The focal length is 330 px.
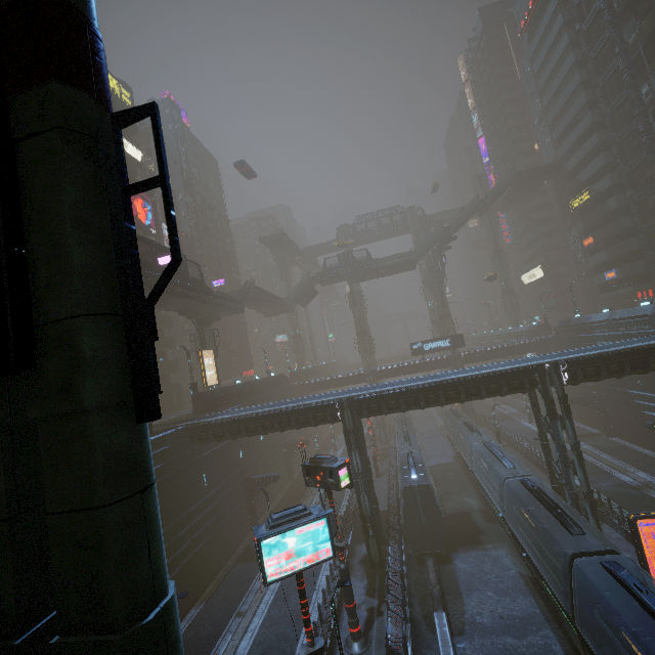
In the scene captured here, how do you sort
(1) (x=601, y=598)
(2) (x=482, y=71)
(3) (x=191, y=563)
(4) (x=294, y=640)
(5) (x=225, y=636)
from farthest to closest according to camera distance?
(2) (x=482, y=71) > (3) (x=191, y=563) > (5) (x=225, y=636) > (4) (x=294, y=640) > (1) (x=601, y=598)

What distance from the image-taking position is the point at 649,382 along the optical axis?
3073cm

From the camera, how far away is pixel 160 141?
3561mm

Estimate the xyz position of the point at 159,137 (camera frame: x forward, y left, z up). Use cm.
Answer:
(357, 183, 207)

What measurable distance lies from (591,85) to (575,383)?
4751cm

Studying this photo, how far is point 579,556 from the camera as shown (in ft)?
45.3

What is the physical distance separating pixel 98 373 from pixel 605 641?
20.7 meters

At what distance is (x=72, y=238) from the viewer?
3275mm

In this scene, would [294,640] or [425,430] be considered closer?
[294,640]

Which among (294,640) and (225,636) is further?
(225,636)

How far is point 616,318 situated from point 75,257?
44.5 m

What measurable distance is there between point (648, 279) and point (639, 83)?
77.3ft

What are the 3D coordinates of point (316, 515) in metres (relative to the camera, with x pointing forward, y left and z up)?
(11.80, 0.39, -6.76)

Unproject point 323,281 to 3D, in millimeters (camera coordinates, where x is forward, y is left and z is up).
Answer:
(60812, 665, 8457)

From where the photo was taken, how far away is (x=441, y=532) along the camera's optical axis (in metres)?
23.3

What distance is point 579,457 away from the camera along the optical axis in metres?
20.8

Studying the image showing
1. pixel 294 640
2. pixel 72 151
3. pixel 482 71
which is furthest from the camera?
pixel 482 71

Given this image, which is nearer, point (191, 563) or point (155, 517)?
point (155, 517)

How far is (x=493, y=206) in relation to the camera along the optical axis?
72.6 m

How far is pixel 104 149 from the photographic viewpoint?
364cm

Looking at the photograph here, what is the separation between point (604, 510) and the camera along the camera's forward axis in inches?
923

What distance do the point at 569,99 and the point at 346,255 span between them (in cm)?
3924

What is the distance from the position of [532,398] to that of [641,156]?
37158 millimetres
